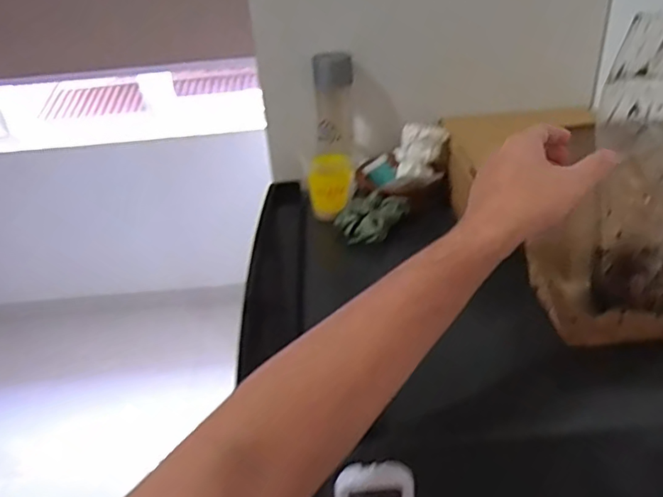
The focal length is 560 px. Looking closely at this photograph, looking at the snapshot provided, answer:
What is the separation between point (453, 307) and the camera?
415mm

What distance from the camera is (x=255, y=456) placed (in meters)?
0.332

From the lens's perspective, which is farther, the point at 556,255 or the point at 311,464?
the point at 556,255

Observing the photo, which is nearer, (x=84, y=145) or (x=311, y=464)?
(x=311, y=464)

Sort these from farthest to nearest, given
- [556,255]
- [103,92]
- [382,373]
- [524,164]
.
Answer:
[103,92], [556,255], [524,164], [382,373]

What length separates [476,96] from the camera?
1.037 metres

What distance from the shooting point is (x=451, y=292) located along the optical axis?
406 millimetres

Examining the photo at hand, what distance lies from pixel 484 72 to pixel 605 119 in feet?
1.742

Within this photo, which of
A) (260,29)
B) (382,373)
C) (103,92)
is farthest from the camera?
(103,92)

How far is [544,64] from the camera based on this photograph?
3.290 feet

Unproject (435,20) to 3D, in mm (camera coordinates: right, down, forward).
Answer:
(178, -391, 950)

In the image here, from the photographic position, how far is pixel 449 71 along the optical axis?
100.7cm

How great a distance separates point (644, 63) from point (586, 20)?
1.724 ft

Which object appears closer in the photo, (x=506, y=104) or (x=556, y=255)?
(x=556, y=255)

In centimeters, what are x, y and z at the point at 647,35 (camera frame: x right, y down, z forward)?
(27.9, -18.8, 49.0)

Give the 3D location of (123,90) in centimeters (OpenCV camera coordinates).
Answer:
(-93.5, -71.1, 249.9)

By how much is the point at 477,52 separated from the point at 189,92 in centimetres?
150.0

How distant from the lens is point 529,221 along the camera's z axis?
0.422 m

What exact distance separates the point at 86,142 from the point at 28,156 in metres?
0.257

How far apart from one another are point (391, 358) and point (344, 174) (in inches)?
18.36

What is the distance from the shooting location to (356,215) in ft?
2.541

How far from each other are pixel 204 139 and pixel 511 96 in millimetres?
1901

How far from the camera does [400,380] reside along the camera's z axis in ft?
1.316
